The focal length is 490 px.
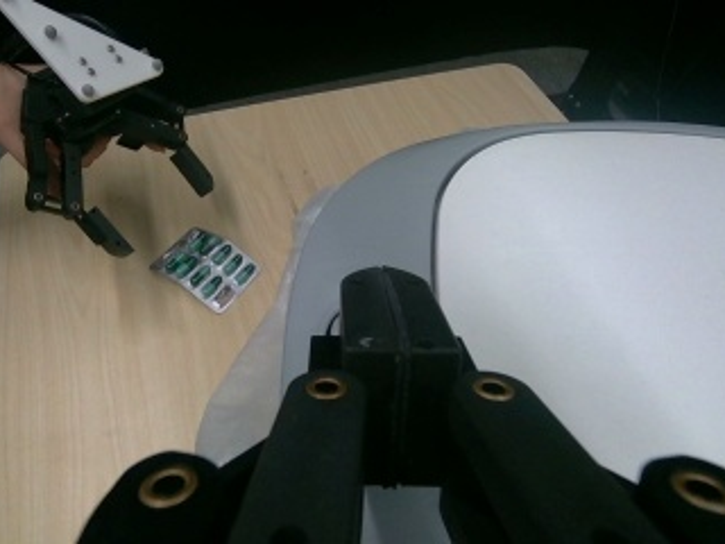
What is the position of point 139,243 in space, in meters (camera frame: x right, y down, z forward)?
(-0.198, -0.025, 0.424)

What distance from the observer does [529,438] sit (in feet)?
0.201

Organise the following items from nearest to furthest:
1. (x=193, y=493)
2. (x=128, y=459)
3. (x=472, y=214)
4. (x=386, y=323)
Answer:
(x=193, y=493) < (x=386, y=323) < (x=472, y=214) < (x=128, y=459)

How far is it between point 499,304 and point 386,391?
4.2cm

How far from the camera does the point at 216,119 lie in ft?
1.730

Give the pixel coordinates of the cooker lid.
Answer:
(619, 282)

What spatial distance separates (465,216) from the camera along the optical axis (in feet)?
0.465

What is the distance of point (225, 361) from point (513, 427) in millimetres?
334

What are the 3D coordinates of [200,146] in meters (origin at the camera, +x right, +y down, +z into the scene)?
(-0.168, -0.131, 0.501)

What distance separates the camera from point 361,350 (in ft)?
0.246

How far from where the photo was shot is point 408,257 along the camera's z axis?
11.4 cm

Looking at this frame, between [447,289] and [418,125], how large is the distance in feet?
1.561

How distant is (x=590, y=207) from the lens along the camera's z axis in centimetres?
14.7

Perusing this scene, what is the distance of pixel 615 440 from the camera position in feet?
0.298

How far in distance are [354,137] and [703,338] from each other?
1.475ft

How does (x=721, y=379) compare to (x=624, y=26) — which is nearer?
(x=721, y=379)

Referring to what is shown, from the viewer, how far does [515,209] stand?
14.4cm

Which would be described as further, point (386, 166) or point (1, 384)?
point (1, 384)
